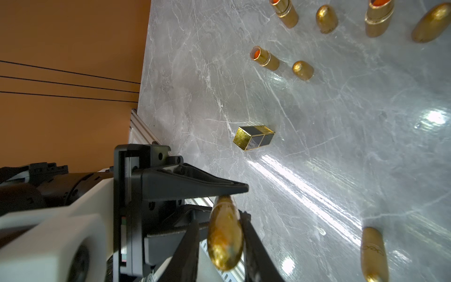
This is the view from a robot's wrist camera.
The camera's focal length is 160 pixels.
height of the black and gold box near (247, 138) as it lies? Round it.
8 centimeters
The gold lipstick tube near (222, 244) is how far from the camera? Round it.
8 centimeters
